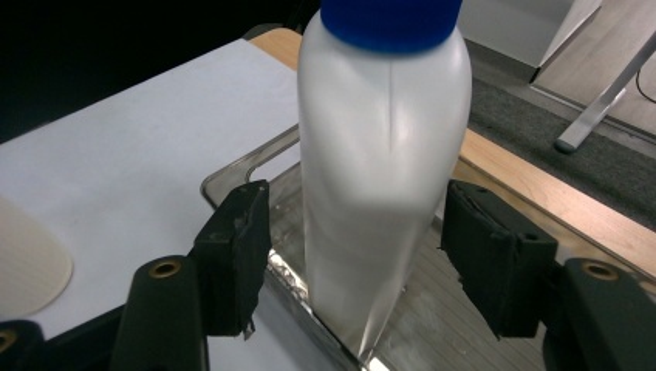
> Quick sanity check: the surface at <364, 30> more than 210 mm out from the camera?
[A] No [B] Yes
[A] No
> the camera and the surface at <613, 121> less than 700 mm apart?
[A] Yes [B] No
[B] No
> distance the surface at <119, 153> and the surface at <37, 102>
[A] 611 mm [B] 1850 mm [C] 1063 mm
[C] 1063 mm
